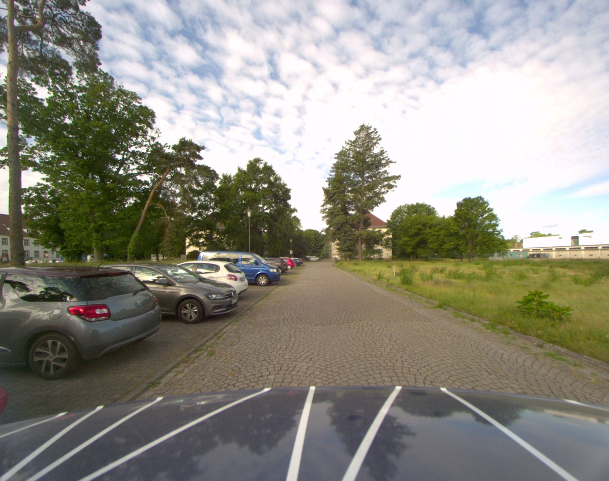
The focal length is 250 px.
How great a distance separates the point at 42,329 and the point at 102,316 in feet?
1.97

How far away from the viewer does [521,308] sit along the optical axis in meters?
5.12

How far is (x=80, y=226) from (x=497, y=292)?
154 ft

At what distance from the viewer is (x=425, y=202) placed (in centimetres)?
7589

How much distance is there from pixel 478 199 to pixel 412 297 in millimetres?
42114

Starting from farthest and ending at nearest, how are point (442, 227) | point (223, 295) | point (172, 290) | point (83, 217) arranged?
point (442, 227) → point (83, 217) → point (223, 295) → point (172, 290)

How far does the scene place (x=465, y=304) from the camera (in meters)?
7.32

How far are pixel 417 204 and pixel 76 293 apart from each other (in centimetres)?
8086

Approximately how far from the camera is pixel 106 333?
3595 millimetres

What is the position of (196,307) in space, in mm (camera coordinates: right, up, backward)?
(-2615, -1630, -6191)

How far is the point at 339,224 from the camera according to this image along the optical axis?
174ft

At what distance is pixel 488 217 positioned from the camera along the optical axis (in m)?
40.0

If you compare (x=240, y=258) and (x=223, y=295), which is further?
(x=240, y=258)

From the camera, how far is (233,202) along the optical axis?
6658 centimetres

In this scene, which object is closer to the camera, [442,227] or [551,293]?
[551,293]

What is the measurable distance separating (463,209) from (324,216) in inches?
1123

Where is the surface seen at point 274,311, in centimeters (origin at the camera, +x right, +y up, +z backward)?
(-94, -226, -801)

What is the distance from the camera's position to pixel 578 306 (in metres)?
7.07

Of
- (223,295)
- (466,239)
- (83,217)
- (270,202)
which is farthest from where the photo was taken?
(270,202)

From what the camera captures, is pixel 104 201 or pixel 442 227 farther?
pixel 442 227

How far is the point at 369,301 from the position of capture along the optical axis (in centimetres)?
919

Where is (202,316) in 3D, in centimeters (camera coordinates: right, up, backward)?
(-248, -186, -620)

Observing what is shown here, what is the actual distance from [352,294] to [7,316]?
9.86 metres
